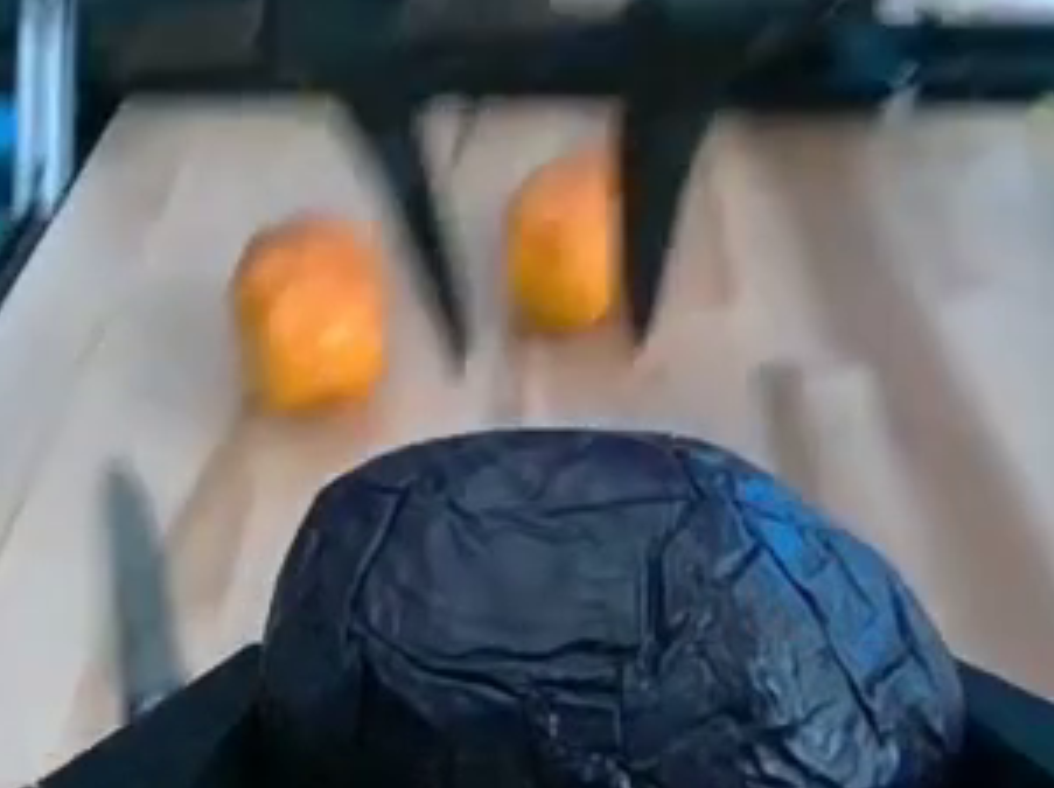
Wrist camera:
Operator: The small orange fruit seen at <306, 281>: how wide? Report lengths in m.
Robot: roughly 0.053 m
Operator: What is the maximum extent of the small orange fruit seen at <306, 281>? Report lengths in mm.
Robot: roughly 76 mm
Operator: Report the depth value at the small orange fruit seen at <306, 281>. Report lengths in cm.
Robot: roughly 40.7 cm
